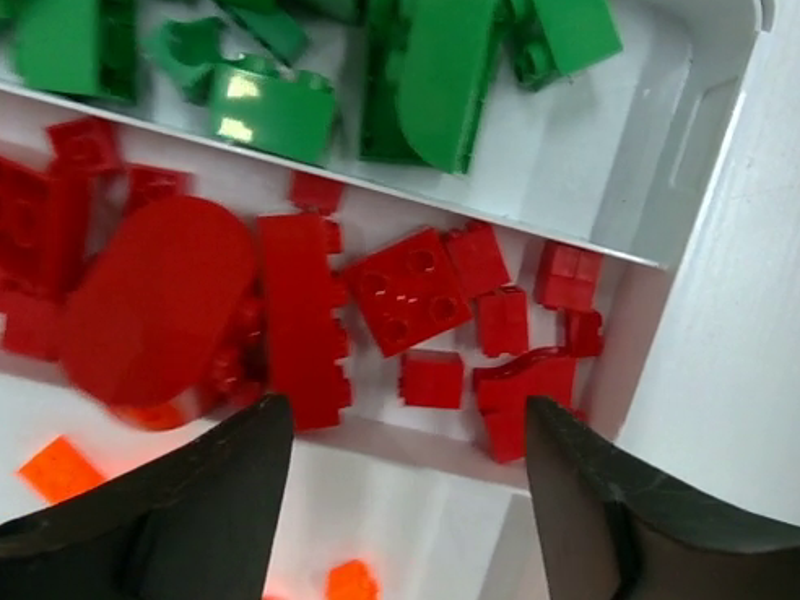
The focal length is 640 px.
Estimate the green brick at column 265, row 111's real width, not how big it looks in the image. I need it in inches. 0.8 inches
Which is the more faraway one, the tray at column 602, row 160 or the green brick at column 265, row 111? the tray
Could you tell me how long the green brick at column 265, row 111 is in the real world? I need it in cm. 3.2 centimeters
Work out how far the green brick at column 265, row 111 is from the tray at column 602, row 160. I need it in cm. 10.9 centimeters
